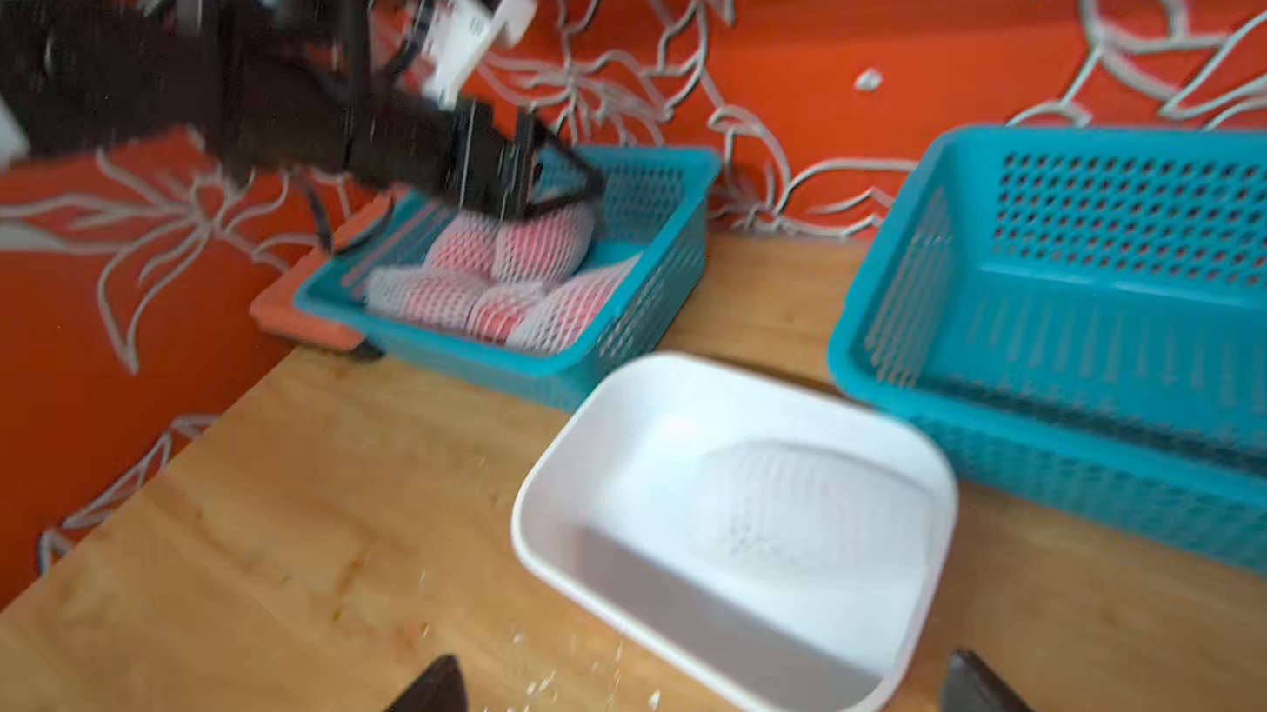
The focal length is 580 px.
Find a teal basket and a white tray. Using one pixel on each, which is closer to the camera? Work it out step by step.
Teal basket: at (1092, 289), depth ≈ 45.4 cm
White tray: at (803, 648), depth ≈ 33.6 cm
Depths: 33.6 < 45.4
Closer to the camera: white tray
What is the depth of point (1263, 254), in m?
0.39
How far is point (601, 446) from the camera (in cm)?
42.5
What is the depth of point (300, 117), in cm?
32.5
